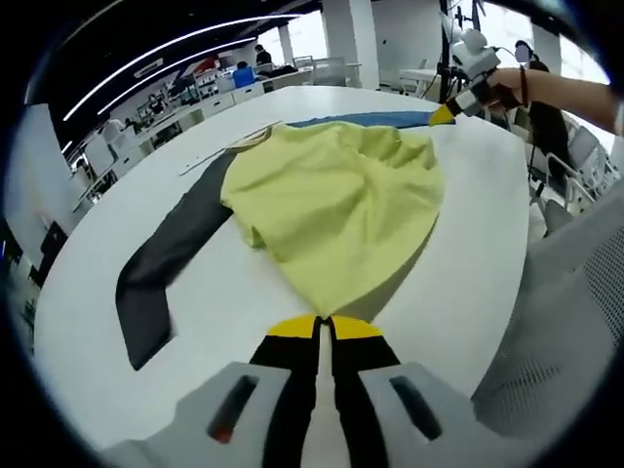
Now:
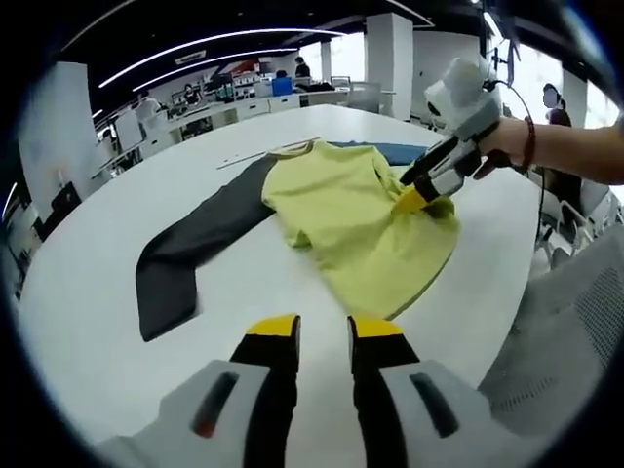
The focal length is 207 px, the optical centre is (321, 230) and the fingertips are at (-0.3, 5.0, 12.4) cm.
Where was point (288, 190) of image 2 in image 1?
[246, 185]
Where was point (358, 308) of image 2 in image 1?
[326, 304]
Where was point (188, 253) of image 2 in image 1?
[156, 273]
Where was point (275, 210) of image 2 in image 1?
[232, 209]
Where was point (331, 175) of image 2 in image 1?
[291, 160]
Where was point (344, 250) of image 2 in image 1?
[304, 241]
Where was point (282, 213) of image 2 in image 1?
[238, 211]
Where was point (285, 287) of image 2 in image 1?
[247, 293]
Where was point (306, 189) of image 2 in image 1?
[265, 180]
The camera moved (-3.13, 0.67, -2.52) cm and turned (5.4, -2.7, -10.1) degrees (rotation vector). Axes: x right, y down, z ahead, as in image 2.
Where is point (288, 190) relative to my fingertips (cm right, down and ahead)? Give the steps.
Match in image 1: (246, 185)
Lens distortion: too large to triangulate
Depth by eye: about 29.8 cm
Right of the camera: about -4.9 cm
Down from the camera: about -5.9 cm
From the fingertips = (right, down, depth) - fingertips = (-4.9, -5.9, 29.8) - (-0.3, 5.0, 12.4) = (-4.6, -10.9, 17.4) cm
If I closed now, would that point be between the fingertips? no
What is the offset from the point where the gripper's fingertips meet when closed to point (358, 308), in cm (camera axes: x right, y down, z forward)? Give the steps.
Match in image 1: (326, 304)
Lens distortion: small
Corrected for the turn = (326, 304) rotated by (-5.4, 2.7, 10.1) degrees = (321, 327)
Shift in x = 321 - 358 = -37 px
Pixels from centre = 321 - 321 = 0 px
Depth = (focal length * move right - pixels from centre * move ahead) / shift = (207 * (-3.13) - 0 * (-2.52)) / (-37) = (-647.91 - 0) / (-37) = -647.91 / (-37) = 17.5 cm
Right of the camera: about 3.4 cm
Down from the camera: about 7.1 cm
From the fingertips = (right, down, depth) - fingertips = (3.4, 7.1, 17.5) - (-0.3, 5.0, 12.4) = (3.7, 2.1, 5.1) cm
If I closed now, would that point be between the fingertips? no
